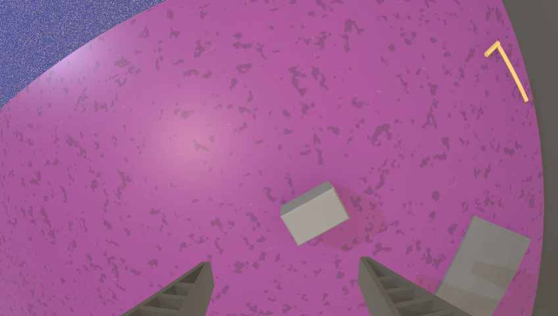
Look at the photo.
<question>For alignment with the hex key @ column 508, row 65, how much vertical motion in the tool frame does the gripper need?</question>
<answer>up: 0.116 m</answer>
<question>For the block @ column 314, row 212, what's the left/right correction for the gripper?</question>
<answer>right: 0.019 m</answer>
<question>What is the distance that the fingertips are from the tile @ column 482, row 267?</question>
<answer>0.225 m</answer>
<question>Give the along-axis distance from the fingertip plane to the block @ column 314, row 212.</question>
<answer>0.069 m</answer>
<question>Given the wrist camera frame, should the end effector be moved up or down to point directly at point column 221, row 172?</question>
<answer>up</answer>
